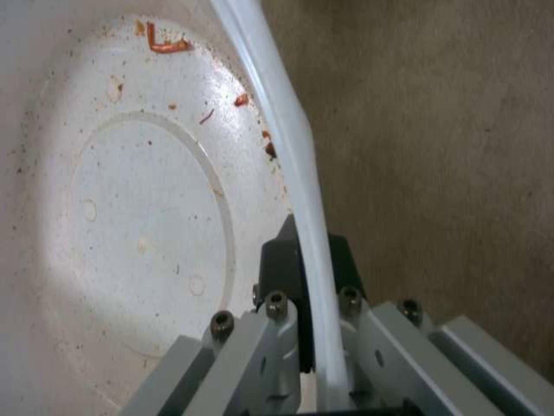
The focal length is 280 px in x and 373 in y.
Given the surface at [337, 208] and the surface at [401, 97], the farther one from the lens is the surface at [337, 208].
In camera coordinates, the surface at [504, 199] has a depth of sixty-eight centimetres.
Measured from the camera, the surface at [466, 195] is sixty-nine centimetres away.
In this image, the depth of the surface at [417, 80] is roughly sixty-six centimetres.
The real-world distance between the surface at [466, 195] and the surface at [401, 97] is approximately twenty-four centimetres.
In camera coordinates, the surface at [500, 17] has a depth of fifty-nine centimetres.
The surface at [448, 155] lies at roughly sixty-eight centimetres from the camera.
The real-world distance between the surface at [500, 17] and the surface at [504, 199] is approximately thirty-one centimetres.
